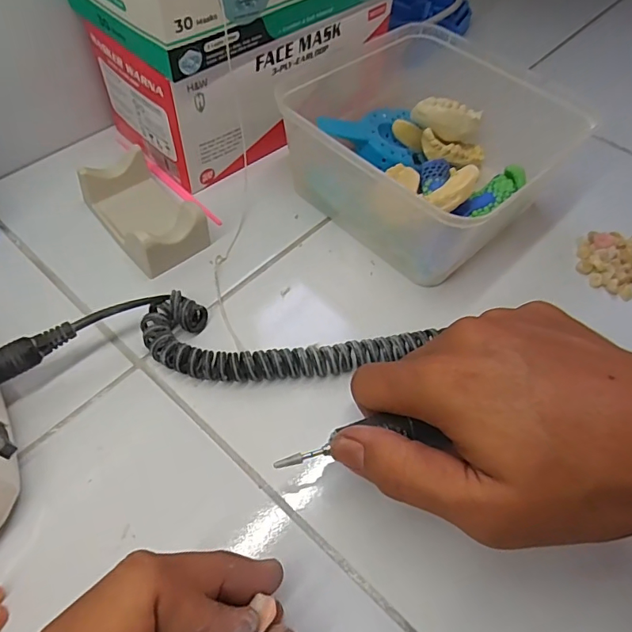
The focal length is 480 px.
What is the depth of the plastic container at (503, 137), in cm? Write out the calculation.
Edges: (307, 64), (510, 224)
Real span ≈ 18.1 cm
Span in the image = √((510 - 307)² + (224 - 64)²) = 258 px
Depth = focal length × real span / span in the image = 480 × 18.1 / 258 = 33.7 cm
